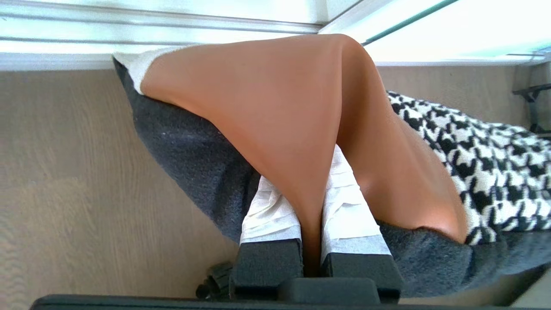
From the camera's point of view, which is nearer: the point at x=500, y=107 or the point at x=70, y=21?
point at x=70, y=21
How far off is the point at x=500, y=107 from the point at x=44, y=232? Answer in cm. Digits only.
185.1
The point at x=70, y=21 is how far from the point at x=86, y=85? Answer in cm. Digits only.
11.8
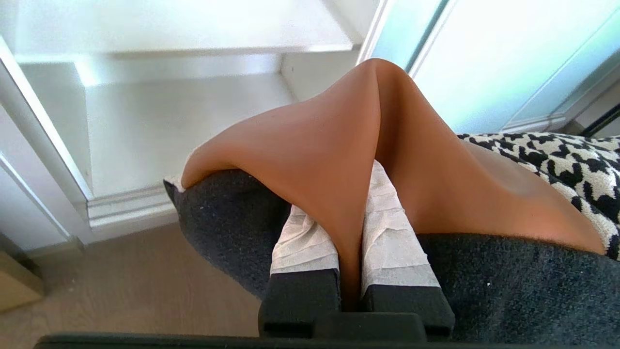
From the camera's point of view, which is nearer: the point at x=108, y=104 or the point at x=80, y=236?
point at x=80, y=236
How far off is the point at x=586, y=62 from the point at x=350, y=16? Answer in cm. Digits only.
113.8
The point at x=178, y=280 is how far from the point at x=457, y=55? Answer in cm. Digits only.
94.8
